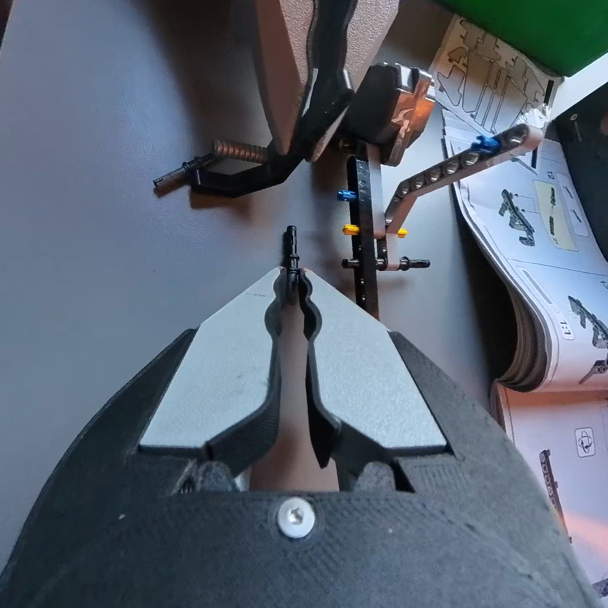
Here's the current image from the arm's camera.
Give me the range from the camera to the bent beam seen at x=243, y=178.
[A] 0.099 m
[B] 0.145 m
[B] 0.145 m
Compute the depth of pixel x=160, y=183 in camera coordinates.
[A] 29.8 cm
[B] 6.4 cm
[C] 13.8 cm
[C] 13.8 cm
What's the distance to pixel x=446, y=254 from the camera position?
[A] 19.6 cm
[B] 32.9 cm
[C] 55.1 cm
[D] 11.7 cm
[A] 19.6 cm
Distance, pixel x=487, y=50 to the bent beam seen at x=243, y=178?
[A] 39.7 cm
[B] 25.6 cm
[B] 25.6 cm
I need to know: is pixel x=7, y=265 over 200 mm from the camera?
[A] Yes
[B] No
[B] No
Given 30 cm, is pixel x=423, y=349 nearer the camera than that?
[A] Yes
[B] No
[A] Yes
